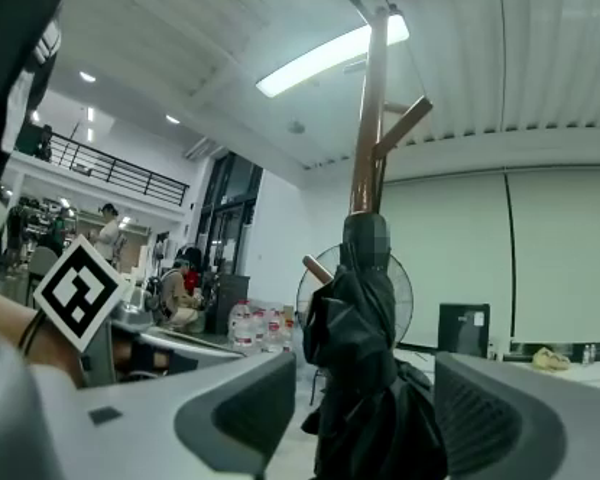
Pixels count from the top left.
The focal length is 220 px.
### Find the umbrella and give the pixel. Answer "missing" if you can't see it.
<363, 427>

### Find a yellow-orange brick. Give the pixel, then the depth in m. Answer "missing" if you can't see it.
missing

